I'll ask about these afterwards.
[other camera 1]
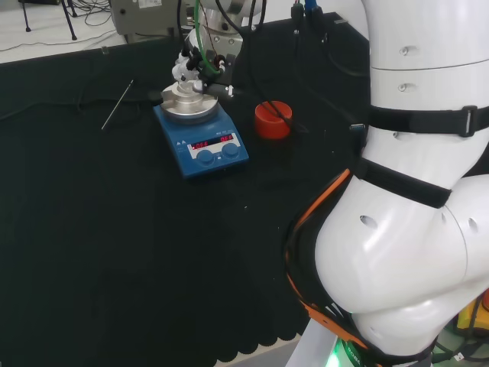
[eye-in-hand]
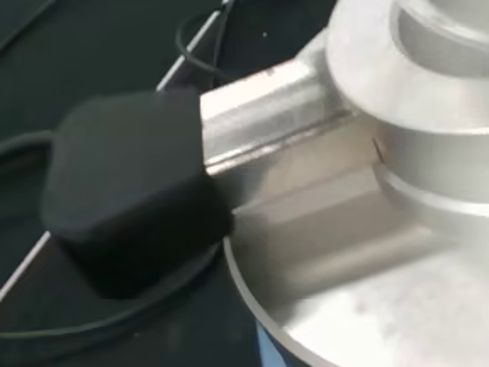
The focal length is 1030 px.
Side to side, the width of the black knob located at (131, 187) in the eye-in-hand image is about 3 cm.
